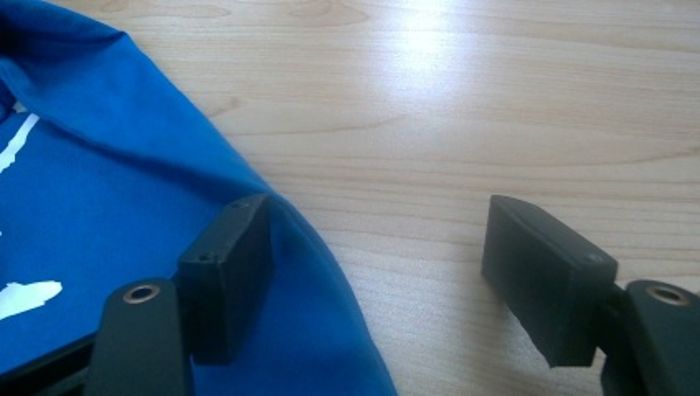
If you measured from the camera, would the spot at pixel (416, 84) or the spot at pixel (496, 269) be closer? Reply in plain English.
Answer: Of the spot at pixel (496, 269) and the spot at pixel (416, 84), the one nearer the lens is the spot at pixel (496, 269).
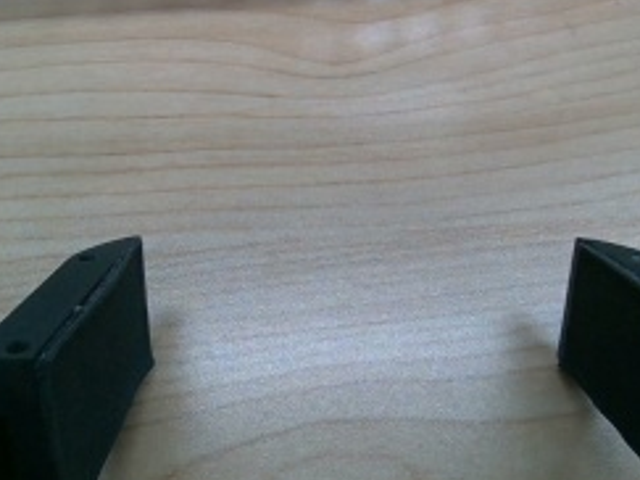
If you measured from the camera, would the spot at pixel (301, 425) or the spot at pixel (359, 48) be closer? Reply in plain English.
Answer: Of the spot at pixel (359, 48) and the spot at pixel (301, 425), the one nearer the lens is the spot at pixel (301, 425).
